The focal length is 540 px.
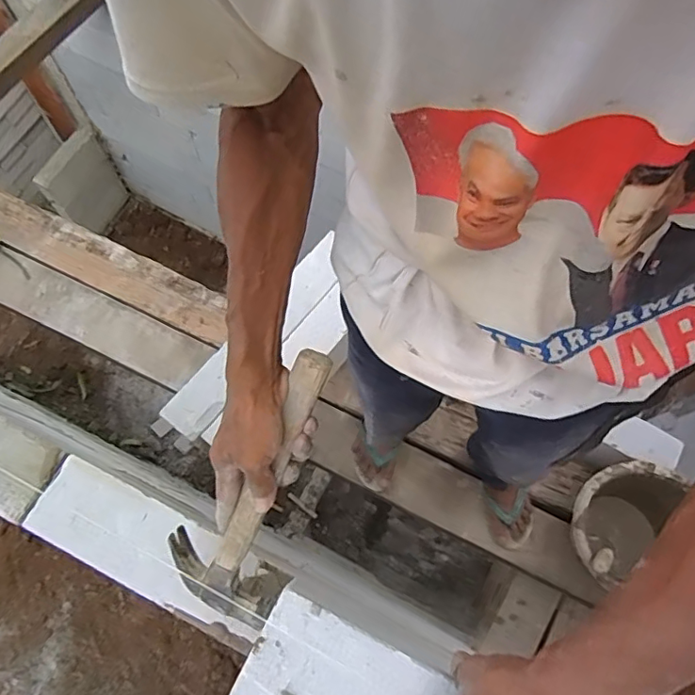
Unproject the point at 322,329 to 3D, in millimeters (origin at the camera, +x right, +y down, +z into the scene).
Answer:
(-57, -42, 1239)

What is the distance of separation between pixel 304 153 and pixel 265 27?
192mm

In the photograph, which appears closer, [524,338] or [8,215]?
[524,338]

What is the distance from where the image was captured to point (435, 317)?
1.395ft

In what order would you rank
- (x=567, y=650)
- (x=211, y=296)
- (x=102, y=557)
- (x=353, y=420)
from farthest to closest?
(x=211, y=296)
(x=353, y=420)
(x=102, y=557)
(x=567, y=650)

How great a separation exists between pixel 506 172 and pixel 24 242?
5.400ft

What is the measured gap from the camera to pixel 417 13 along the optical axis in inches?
8.16

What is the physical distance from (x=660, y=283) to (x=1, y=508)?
0.749 meters

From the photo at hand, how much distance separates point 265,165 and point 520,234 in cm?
23.8

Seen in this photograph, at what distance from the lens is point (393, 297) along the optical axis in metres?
0.434

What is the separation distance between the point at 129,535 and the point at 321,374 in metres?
0.350

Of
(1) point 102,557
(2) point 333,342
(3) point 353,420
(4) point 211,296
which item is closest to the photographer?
(1) point 102,557

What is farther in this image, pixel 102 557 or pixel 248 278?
pixel 102 557

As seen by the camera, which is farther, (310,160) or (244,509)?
(244,509)

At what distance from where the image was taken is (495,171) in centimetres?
25.8

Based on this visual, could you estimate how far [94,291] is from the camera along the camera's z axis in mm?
1517

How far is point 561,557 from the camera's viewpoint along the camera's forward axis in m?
1.262

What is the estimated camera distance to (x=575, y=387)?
41.8cm

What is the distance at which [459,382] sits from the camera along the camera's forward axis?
0.432 m

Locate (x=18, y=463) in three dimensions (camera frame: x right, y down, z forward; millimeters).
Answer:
(-420, 148, 691)

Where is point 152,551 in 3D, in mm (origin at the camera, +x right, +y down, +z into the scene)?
(-237, 248, 658)

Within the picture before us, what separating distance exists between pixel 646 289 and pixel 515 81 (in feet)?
0.557

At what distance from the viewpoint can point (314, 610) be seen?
0.454m
